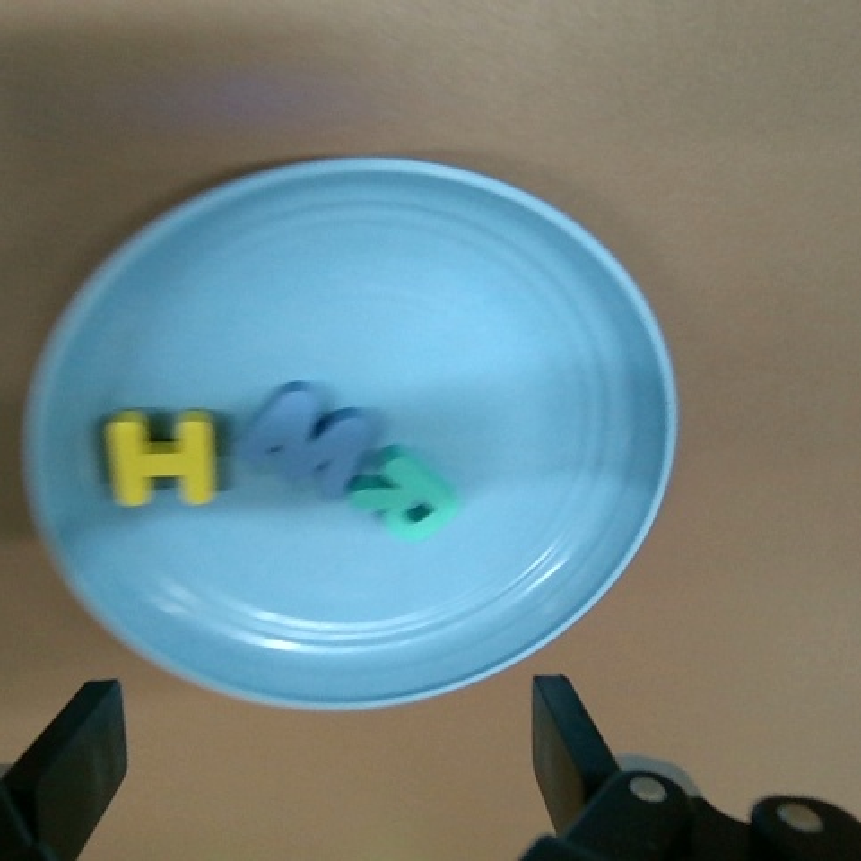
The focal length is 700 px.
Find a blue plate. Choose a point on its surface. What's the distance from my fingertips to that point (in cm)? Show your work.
Where the fingertips would meet: at (329, 686), depth ≈ 16.4 cm
Blue plate: at (426, 291), depth ≈ 20.5 cm
Forward = object depth − fingertip depth = 20.5 − 16.4 = 4.1 cm
Right of the fingertips ≈ 2.6 cm
Down from the fingertips ≈ -10.2 cm
Total distance = √(forward² + right² + down²) = √(4.1² + 2.6² + (-10.2)²) = 11.3 cm
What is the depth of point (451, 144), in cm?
19.1
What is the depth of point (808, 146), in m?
0.20
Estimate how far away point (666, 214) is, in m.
0.21
